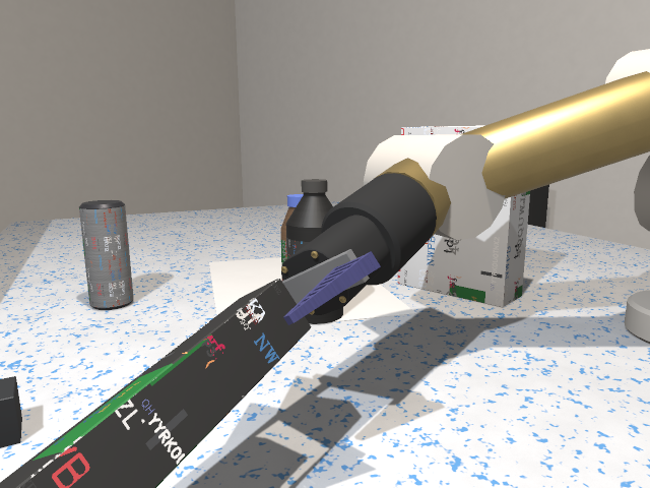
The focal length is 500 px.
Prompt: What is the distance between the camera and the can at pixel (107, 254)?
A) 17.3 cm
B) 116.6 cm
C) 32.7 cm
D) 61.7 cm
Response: D) 61.7 cm

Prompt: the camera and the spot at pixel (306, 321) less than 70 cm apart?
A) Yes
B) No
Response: A) Yes

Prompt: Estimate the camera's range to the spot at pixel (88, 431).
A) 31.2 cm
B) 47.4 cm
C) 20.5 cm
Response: C) 20.5 cm

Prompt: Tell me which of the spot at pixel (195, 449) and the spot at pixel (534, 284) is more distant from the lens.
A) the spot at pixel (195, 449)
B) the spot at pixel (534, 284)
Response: B) the spot at pixel (534, 284)

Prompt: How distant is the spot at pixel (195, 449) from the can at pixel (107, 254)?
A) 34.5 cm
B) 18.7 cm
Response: A) 34.5 cm

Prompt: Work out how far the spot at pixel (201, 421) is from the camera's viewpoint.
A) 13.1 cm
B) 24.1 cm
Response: B) 24.1 cm

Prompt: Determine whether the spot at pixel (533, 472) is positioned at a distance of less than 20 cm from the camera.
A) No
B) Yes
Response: A) No

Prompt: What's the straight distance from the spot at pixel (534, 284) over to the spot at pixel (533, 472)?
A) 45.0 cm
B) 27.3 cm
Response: A) 45.0 cm

